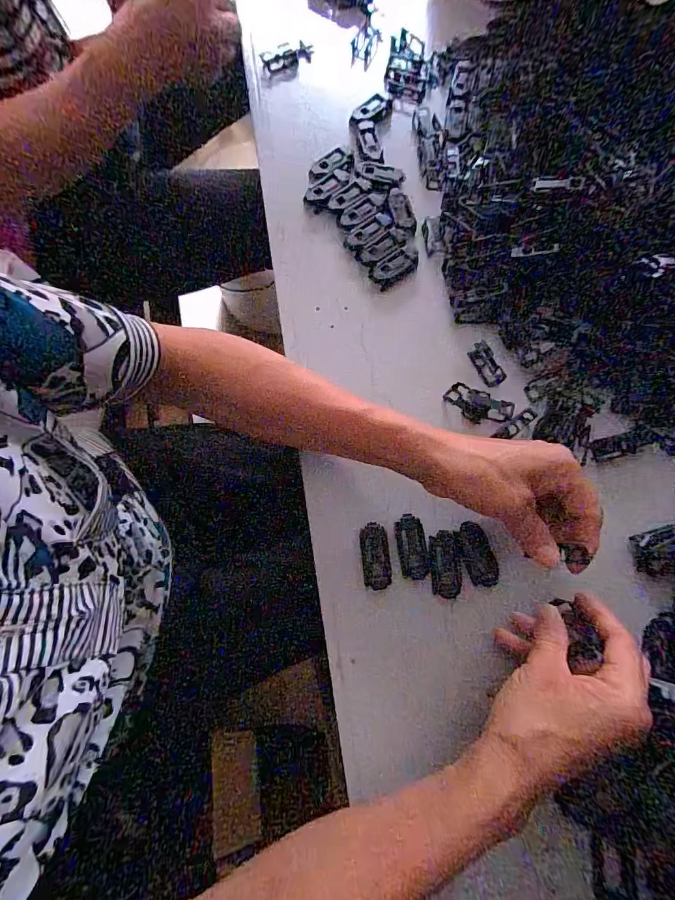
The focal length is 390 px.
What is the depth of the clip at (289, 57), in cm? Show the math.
Endpoints: (262, 65), (313, 50)
True span ≈ 6.2 cm
Span in the image = √((313 − 262)² + (65 − 50)²) = 53 px
Distance from the camera = focal length × true span / span in the image = 390 × 6.2 / 53 = 45.6 cm
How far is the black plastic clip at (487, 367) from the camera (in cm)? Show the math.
Endpoints: (474, 344), (498, 385)
True span ≈ 4.4 cm
Span in the image = √((498 − 474)² + (385 − 344)²) = 48 px
Distance from the camera = focal length × true span / span in the image = 390 × 4.4 / 48 = 35.8 cm
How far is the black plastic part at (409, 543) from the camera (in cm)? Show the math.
Endpoints: (406, 514), (417, 580)
True span ≈ 5.5 cm
Span in the image = √((417 − 406)² + (580 − 514)²) = 67 px
Distance from the camera = focal length × true span / span in the image = 390 × 5.5 / 67 = 32.0 cm
